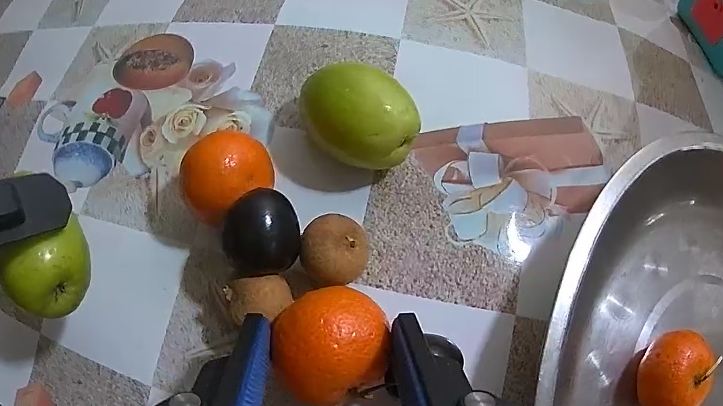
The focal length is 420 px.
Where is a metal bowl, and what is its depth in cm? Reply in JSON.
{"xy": [630, 286], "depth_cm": 14.5}
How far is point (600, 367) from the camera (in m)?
0.14
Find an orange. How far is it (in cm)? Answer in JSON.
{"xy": [329, 341], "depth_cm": 11.7}
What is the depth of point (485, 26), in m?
0.20
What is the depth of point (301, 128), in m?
0.18
